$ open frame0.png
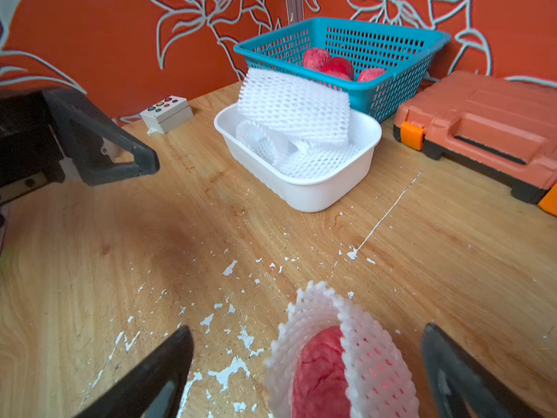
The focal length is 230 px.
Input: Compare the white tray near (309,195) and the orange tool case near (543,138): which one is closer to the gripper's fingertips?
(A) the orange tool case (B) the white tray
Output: (B)
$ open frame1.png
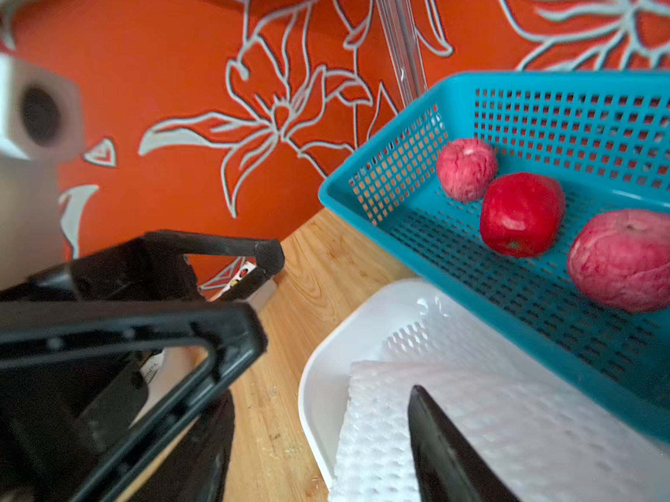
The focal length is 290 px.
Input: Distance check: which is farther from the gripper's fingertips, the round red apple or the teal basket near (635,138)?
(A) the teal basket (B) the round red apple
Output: (A)
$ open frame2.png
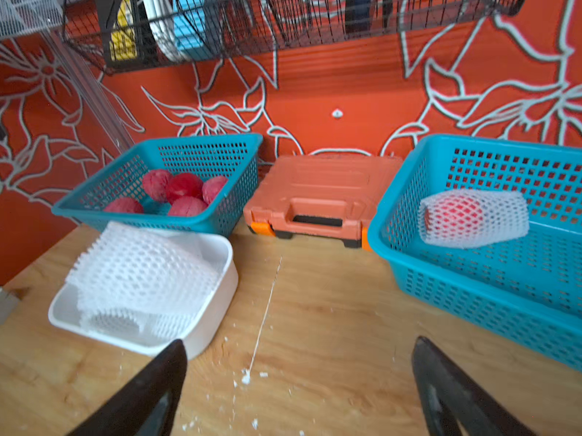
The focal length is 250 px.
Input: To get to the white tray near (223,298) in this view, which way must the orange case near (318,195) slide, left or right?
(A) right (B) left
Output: (B)
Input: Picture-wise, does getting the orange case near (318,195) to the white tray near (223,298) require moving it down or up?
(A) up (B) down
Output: (B)
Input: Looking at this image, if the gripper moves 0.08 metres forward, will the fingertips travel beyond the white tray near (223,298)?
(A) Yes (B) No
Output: (B)
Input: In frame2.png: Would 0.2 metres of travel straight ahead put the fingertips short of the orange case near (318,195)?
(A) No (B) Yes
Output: (B)
